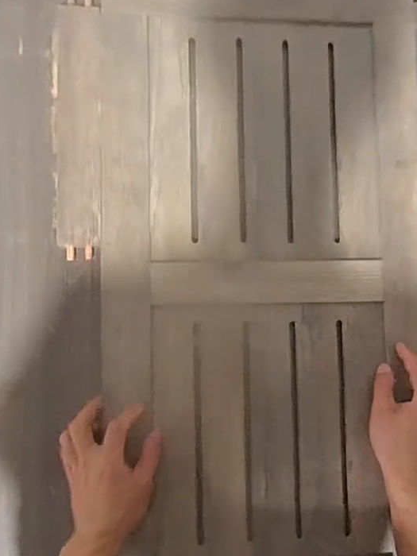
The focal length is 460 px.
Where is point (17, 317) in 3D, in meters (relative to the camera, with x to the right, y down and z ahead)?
(-0.223, 0.051, 0.566)

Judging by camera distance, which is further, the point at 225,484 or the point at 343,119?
the point at 343,119

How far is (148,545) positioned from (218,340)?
9.78 inches

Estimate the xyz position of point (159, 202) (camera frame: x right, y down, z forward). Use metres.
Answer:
(-0.055, -0.087, 0.567)

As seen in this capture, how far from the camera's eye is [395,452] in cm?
45.7

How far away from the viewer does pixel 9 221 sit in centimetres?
58.2

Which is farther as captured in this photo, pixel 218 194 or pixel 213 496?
pixel 218 194

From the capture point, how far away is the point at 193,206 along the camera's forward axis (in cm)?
57.1

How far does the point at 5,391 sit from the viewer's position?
55.3 cm

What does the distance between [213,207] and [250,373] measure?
20.7 cm

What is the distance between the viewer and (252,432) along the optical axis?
0.526 metres

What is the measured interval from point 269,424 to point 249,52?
0.461 metres

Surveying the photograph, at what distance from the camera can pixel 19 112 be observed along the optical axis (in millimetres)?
601

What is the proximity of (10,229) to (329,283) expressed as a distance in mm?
390

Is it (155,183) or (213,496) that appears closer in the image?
(213,496)

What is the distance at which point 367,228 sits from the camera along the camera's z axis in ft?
1.851

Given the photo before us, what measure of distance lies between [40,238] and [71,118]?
149 millimetres

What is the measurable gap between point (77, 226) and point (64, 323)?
0.116 metres

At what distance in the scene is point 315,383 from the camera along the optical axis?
549 mm

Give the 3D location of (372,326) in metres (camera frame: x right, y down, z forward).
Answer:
(0.209, 0.064, 0.552)

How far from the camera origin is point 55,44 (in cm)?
60.7
